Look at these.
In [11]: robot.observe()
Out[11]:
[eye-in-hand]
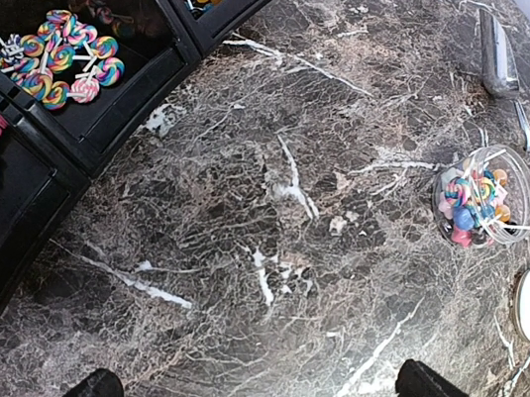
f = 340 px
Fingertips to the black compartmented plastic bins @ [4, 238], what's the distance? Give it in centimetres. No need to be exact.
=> 17 cm
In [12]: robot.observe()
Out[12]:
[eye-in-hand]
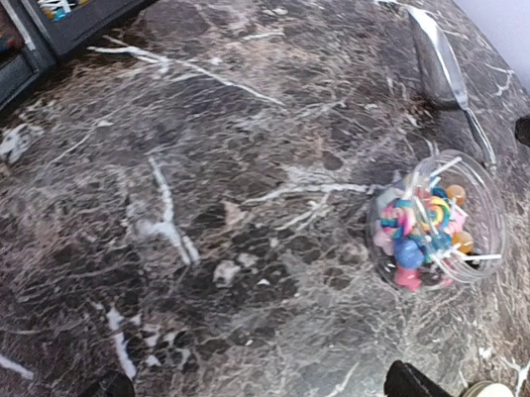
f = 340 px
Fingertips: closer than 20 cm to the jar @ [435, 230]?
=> yes
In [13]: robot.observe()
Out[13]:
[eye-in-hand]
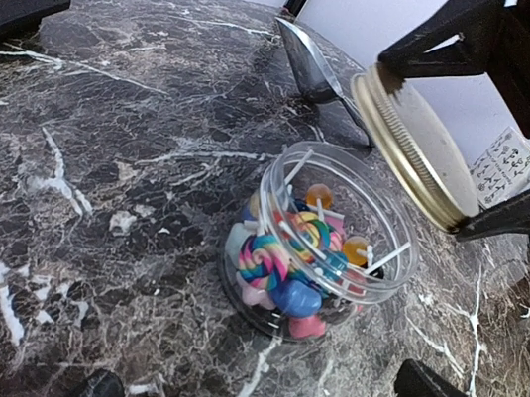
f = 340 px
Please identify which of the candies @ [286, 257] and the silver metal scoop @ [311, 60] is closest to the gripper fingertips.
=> the candies
